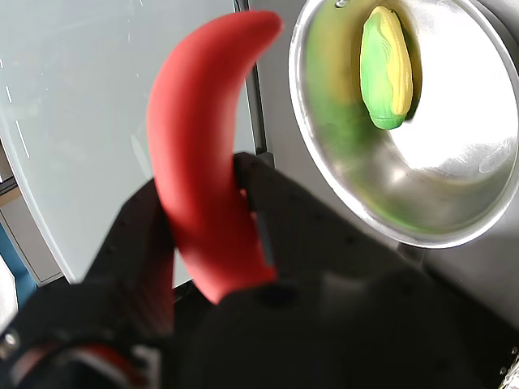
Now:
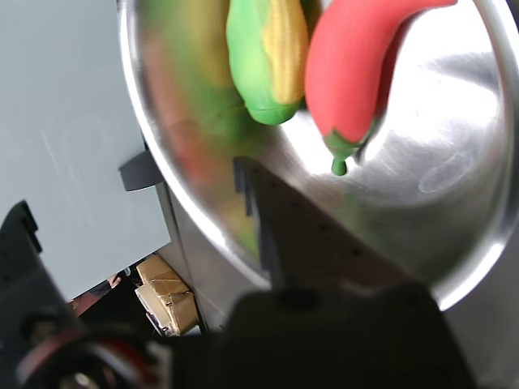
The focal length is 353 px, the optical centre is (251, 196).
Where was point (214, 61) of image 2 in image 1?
[346, 83]
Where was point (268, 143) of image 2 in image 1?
[379, 143]
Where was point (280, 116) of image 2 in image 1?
[395, 123]
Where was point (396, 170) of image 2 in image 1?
[465, 159]
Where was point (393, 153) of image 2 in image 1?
[463, 148]
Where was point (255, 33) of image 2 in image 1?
[381, 67]
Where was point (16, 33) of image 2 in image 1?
[150, 41]
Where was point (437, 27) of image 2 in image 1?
[488, 68]
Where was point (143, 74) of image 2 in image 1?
[305, 86]
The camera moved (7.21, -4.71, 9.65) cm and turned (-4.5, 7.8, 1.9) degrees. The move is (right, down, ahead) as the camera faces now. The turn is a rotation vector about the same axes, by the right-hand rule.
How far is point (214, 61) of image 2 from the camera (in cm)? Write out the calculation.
Same point in image 1: (346, 83)
Lens distortion: too large to triangulate
Estimated depth ≈ 22.9 cm
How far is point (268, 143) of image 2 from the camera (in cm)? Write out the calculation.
Same point in image 1: (379, 143)
Lens distortion: too large to triangulate
Estimated depth ≈ 25.6 cm
